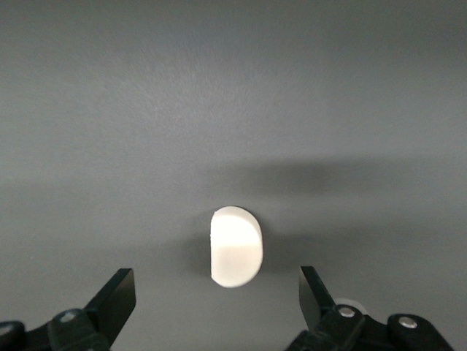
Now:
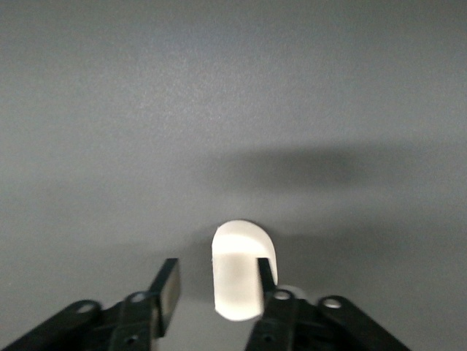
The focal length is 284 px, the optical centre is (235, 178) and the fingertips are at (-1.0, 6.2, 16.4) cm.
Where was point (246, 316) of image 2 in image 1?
[241, 282]
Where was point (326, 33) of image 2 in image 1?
[307, 60]
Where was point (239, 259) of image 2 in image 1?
[233, 235]
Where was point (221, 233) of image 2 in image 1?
[218, 215]
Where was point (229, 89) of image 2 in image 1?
[228, 99]
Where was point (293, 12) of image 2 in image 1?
[281, 40]
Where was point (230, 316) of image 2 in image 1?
[226, 284]
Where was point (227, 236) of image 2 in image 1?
[224, 217]
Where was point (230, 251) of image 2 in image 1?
[227, 231]
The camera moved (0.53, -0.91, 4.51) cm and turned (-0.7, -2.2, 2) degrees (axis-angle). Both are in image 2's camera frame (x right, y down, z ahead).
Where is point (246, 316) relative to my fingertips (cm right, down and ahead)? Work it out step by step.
Same point in image 1: (241, 282)
Lens distortion: small
With the camera's turn undone = (241, 282) rotated by (0.7, 2.2, -2) degrees = (255, 278)
Disparity in y = 278 − 316 = -38 px
Pixels from centre = 278 − 178 = 100 px
Depth = (focal length × move down − pixels from centre × move ahead) / disparity = (284 × (-0.91) − 100 × 4.51) / (-38) = (-258.44 − 451) / (-38) = -709.44 / (-38) = 18.7 cm
Right of the camera = (x − centre x) × depth / focal length = (246 − 235) × 18.7 / 284 = 0.7 cm
Down from the camera = (y − centre y) × depth / focal length = (316 − 178) × 18.7 / 284 = 9.1 cm
Offset = (right, down, depth) − fingertips = (0.7, 9.1, 18.7) − (-1.0, 6.2, 16.4) = (1.7, 2.9, 2.3) cm
Between the fingers? no
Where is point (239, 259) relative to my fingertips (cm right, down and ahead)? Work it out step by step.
Same point in image 1: (233, 235)
Lens distortion: small
With the camera's turn undone = (233, 235) rotated by (0.7, 2.2, -2) degrees = (246, 231)
Disparity in y = 231 − 259 = -28 px
Pixels from centre = 231 − 178 = 53 px
Depth = (focal length × move down − pixels from centre × move ahead) / disparity = (284 × (-0.91) − 53 × 4.51) / (-28) = (-258.44 − 239.03) / (-28) = -497.47 / (-28) = 17.8 cm
Right of the camera = (x − centre x) × depth / focal length = (239 − 235) × 17.8 / 284 = 0.3 cm
Down from the camera = (y − centre y) × depth / focal length = (259 − 178) × 17.8 / 284 = 5.1 cm
Offset = (right, down, depth) − fingertips = (0.3, 5.1, 17.8) − (-1.0, 6.2, 16.4) = (1.3, -1.1, 1.4) cm
Between the fingers? maybe
